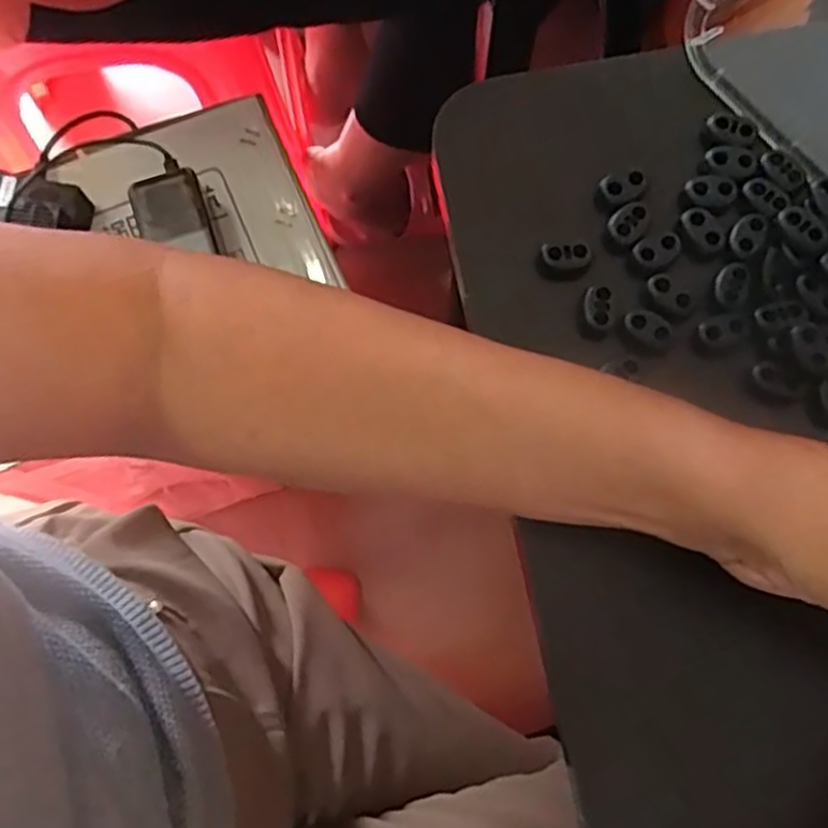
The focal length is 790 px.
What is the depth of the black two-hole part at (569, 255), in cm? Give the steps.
Endpoints: (541, 258), (591, 255)
Physical size ≈ 2.1 cm
Size in the image = √((591 - 541)² + (258 - 255)²) = 50 px
Depth = focal length · physical size / size in the image = 790 · 2.1 / 50 = 33.2 cm
